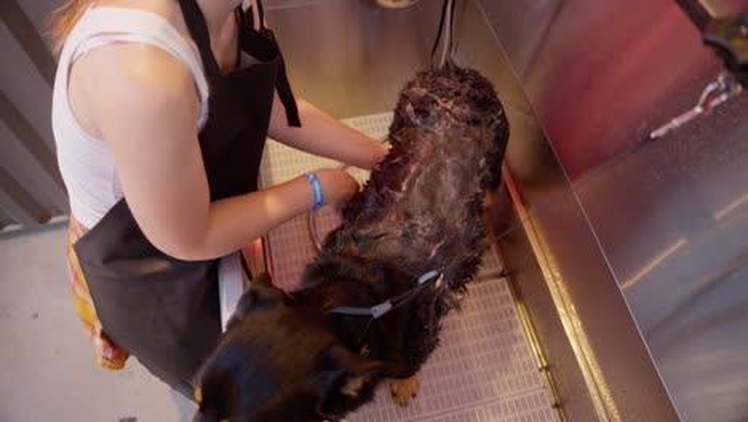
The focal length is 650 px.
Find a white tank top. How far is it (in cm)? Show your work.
Position in the image: (67, 131)
Endpoints: (72, 213), (138, 10)
Span in the image = √((138 − 72)² + (213 − 10)²) = 213 px
True span ≈ 32.0 cm
Depth = focal length × true span ÷ span in the image = 650 × 32.0 ÷ 213 = 97.7 cm
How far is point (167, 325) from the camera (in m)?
1.24
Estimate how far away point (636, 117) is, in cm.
113.5
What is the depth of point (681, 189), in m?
1.08
